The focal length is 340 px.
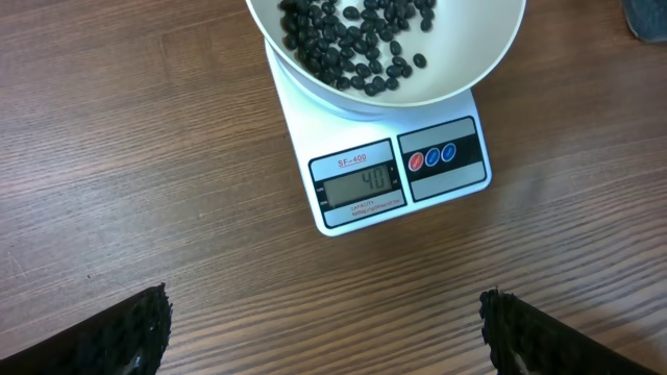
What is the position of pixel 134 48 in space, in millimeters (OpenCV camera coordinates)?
(-158, -111, 266)

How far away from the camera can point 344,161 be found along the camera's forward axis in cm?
25.9

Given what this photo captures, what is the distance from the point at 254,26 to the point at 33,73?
0.172 metres

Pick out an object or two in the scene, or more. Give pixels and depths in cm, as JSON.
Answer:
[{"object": "scale", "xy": [401, 182], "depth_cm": 26.8}, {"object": "bowl", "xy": [458, 63], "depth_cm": 22.5}]

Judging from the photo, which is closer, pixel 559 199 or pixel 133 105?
pixel 133 105

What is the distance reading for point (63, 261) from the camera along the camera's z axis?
0.251 metres

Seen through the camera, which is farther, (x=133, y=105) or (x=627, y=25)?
(x=627, y=25)

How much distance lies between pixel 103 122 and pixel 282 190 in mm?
148

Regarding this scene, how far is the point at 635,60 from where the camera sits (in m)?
0.324

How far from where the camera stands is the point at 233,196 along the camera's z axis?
0.883 feet

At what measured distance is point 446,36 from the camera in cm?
24.8

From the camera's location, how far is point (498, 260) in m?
0.294

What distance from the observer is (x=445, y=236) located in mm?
289

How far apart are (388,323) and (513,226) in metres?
0.139

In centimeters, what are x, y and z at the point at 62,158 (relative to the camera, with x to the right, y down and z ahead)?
(-20.7, -2.3, 25.5)

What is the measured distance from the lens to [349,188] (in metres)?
0.261

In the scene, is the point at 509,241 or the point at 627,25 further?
the point at 627,25

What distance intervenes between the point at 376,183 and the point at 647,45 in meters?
0.311
